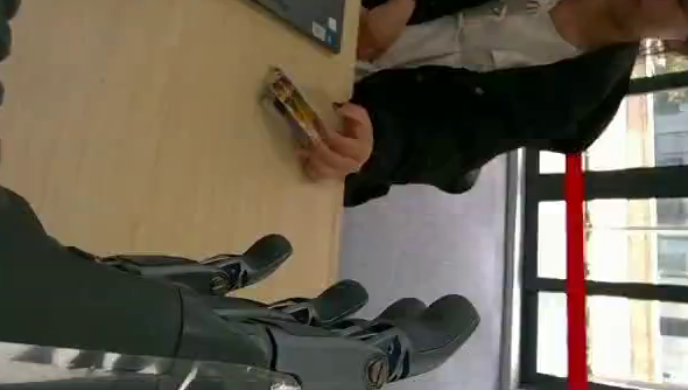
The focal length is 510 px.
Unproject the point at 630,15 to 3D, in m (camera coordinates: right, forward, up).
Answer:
(0.427, 0.743, 0.268)

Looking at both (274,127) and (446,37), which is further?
(446,37)

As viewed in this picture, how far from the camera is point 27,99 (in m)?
0.378

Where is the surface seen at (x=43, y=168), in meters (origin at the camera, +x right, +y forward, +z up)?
(-0.236, 0.391, 0.021)

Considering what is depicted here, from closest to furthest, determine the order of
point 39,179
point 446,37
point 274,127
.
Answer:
1. point 39,179
2. point 274,127
3. point 446,37

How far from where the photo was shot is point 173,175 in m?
0.485

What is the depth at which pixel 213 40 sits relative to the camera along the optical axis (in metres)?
0.528

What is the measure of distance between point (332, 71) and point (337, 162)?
0.152 m

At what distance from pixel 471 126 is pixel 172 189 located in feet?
1.677

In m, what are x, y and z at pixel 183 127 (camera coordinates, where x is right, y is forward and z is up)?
(-0.159, 0.496, 0.066)

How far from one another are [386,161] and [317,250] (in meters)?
0.172

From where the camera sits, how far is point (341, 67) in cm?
71.4

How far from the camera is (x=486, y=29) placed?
0.845 metres

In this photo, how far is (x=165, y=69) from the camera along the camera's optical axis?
47.8 centimetres

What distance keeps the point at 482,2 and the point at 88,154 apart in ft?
2.283

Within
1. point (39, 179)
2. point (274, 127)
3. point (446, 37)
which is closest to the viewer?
point (39, 179)

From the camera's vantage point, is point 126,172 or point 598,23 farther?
point 598,23

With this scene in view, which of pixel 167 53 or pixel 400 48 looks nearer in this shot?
pixel 167 53

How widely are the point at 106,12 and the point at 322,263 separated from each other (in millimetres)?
387

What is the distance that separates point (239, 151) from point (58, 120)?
19.5 cm

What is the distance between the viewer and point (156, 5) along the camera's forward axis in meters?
0.472

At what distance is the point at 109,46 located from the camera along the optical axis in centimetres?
43.3

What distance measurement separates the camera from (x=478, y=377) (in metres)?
2.876
